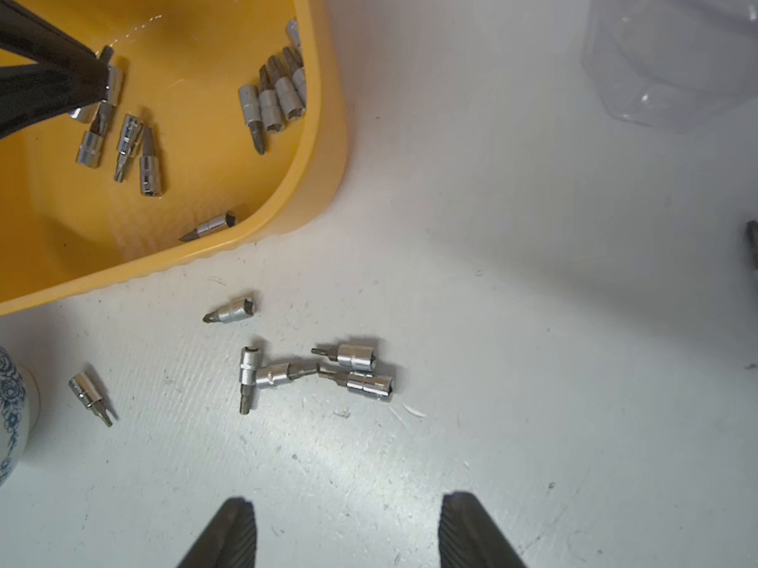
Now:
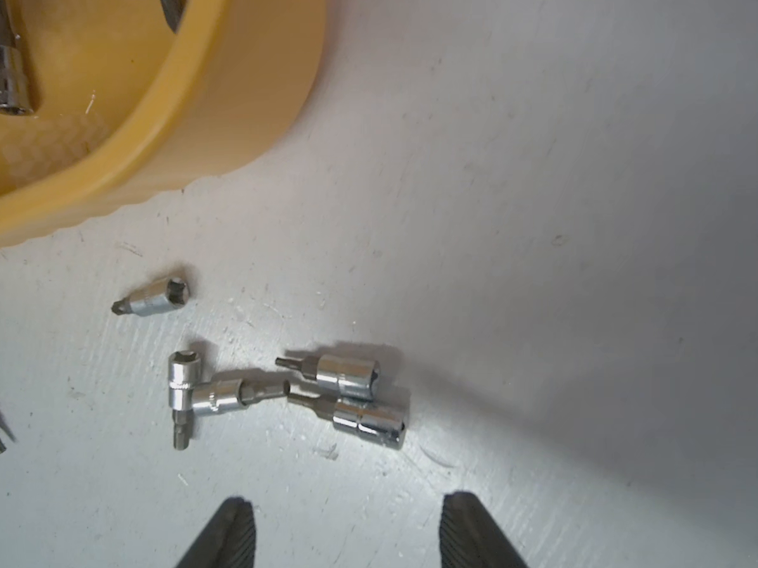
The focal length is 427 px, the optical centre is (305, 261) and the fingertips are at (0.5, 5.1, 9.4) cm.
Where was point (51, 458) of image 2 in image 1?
[145, 430]
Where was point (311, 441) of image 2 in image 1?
[333, 403]
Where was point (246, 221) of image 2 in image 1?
[294, 262]
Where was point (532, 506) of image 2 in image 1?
[471, 441]
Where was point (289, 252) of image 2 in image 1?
[321, 281]
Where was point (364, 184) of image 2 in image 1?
[367, 240]
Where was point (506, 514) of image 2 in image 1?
[456, 448]
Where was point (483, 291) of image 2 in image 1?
[437, 302]
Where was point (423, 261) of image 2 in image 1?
[402, 285]
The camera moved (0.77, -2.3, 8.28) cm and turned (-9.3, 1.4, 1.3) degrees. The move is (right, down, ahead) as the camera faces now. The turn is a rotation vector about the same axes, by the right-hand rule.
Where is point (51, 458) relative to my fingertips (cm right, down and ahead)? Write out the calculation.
Match in image 1: (145, 430)
Lens distortion: small
Corrected for the turn = (145, 430) rotated by (9.3, -1.4, -1.3) degrees = (144, 359)
Disparity in y = 359 - 458 = -99 px
Pixels from centre = 359 - 261 = 98 px
Depth = (focal length * move down - pixels from centre * move ahead) / disparity = (427 * (-2.3) - 98 * 8.28) / (-99) = (-982.1 - 811.44) / (-99) = -1793.54 / (-99) = 18.1 cm
Right of the camera: about -10.8 cm
Down from the camera: about 7.8 cm
Offset = (right, down, depth) - fingertips = (-10.8, 7.8, 18.1) - (0.5, 5.1, 9.4) = (-11.3, 2.7, 8.7) cm
Would closing now pinch that exact spot? no
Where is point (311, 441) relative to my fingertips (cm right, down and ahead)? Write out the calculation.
Match in image 1: (333, 403)
Lens distortion: small
Corrected for the turn = (333, 403) rotated by (9.3, -1.4, -1.3) degrees = (324, 329)
Disparity in y = 329 - 441 = -112 px
Pixels from centre = 329 - 261 = 68 px
Depth = (focal length * move down - pixels from centre * move ahead) / disparity = (427 * (-2.3) - 68 * 8.28) / (-112) = (-982.1 - 563.04) / (-112) = -1545.14 / (-112) = 13.8 cm
Right of the camera: about 0.2 cm
Down from the camera: about 5.4 cm
Offset = (right, down, depth) - fingertips = (0.2, 5.4, 13.8) - (0.5, 5.1, 9.4) = (-0.3, 0.3, 4.4) cm
Would closing now pinch that exact spot? no
